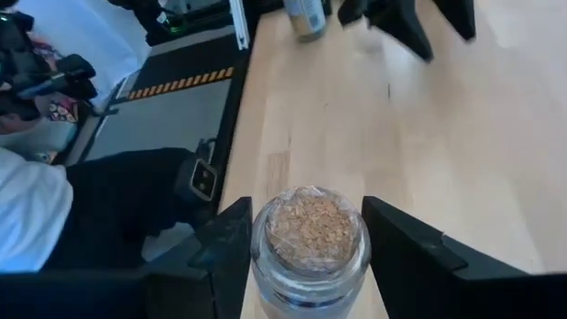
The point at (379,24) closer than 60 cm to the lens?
Yes

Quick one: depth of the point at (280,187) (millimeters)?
Around 379 mm.

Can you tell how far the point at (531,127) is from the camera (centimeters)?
Its depth is about 31.3 cm.

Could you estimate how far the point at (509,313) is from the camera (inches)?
That's 1.7 in.

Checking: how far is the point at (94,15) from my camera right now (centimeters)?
Maybe 212.7 cm.

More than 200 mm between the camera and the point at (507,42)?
Yes

